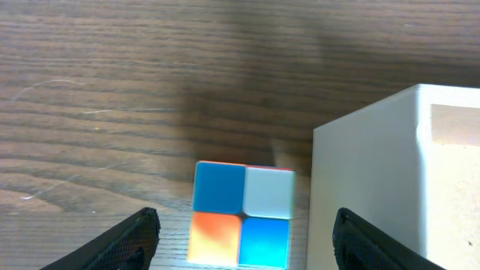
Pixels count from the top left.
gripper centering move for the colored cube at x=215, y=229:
1.2 cm left, 2.1 cm down
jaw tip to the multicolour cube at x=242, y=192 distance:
2.7 cm
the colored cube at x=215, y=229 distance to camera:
11.9 cm
